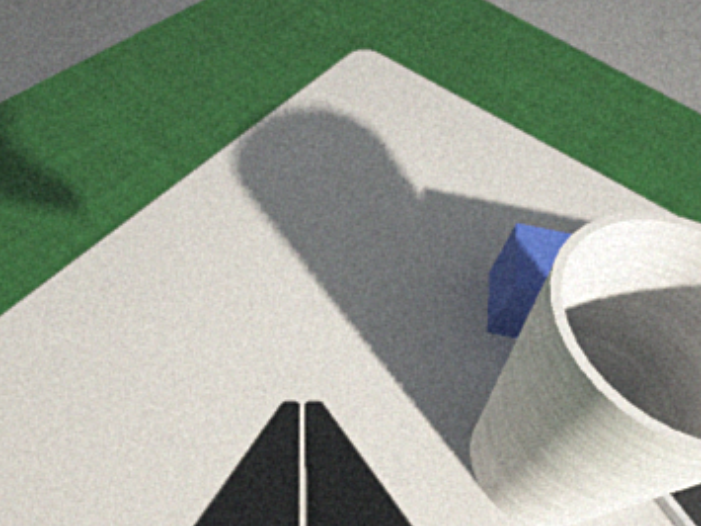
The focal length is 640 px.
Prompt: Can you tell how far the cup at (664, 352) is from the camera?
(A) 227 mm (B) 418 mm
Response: A

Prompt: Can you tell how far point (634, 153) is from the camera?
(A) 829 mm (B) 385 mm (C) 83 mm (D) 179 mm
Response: B

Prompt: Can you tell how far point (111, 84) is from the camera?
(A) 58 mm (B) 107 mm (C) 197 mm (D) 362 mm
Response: D

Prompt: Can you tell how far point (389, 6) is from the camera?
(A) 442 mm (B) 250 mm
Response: A

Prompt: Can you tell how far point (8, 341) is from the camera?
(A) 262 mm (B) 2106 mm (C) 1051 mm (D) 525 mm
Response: A

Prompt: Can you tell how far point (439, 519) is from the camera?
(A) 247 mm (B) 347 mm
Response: A

